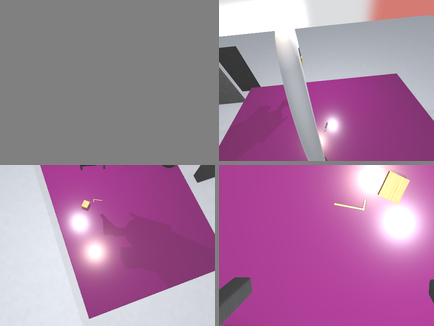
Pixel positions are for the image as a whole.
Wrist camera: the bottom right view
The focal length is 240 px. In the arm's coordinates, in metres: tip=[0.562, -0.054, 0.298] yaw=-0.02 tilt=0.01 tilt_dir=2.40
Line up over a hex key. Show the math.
Hex key: at (353, 207)
Where the gripper would land: (356, 210)
Gap right in the picture ≈ -0.005 m
Gap up in the picture ≈ 0.005 m
Picture right, in the arm's axes = (cos(yaw), sin(yaw)) = (cos(-0.02), sin(-0.02)) = (1.000, -0.020)
Picture up, in the arm's axes = (-sin(yaw), cos(yaw)) = (0.020, 1.000)
Move = gap right × picture right + gap up × picture up = -0.005 × (1.000, -0.020) + 0.005 × (0.020, 1.000) = (-0.005, 0.005) m
Target = tip + move = (0.562, -0.054) + (-0.005, 0.005) = (0.557, -0.049) m
Length of the move = √((-0.005)² + 0.005²) = 0.007 m
Lined up already (within 0.02 m)? 0.007 < 0.02, so yes
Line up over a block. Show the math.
Block: at (393, 187)
Where the gripper would land: (356, 210)
Gap right in the picture ≈ 0.049 m
Gap up in the picture ≈ 0.034 m
Picture right, in the arm's axes = (cos(yaw), sin(yaw)) = (cos(-0.02), sin(-0.02)) = (1.000, -0.020)
Picture up, in the arm's axes = (-sin(yaw), cos(yaw)) = (0.020, 1.000)
Move = gap right × picture right + gap up × picture up = 0.049 × (1.000, -0.020) + 0.034 × (0.020, 1.000) = (0.050, 0.033) m
Target = tip + move = (0.562, -0.054) + (0.050, 0.033) = (0.612, -0.021) m
Length of the move = √(0.050² + 0.033²) = 0.060 m
Lined up already (within 0.02 m)? 0.060 ≥ 0.02, so no
